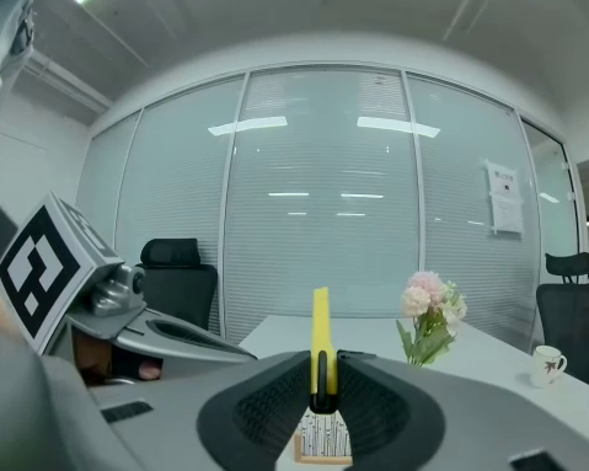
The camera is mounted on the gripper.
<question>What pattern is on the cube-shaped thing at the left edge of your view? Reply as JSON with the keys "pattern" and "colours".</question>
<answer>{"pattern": "blocky square marker", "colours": ["black", "white"]}</answer>
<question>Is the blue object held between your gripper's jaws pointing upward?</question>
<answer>It does point upward, but the object in my jaws is yellow, not blue.</answer>
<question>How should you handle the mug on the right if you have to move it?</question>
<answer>Grip it gently by its handle or sides and keep it upright in case there's something in it.</answer>
<question>Judging from the image, how far is the spot at pixel <423, 170> from the spot at <319, 331> in millimeters? Leave out the unit.</question>
<answer>1167</answer>
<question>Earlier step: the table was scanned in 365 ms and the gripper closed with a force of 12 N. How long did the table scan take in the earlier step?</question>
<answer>The table scan took 365 ms.</answer>
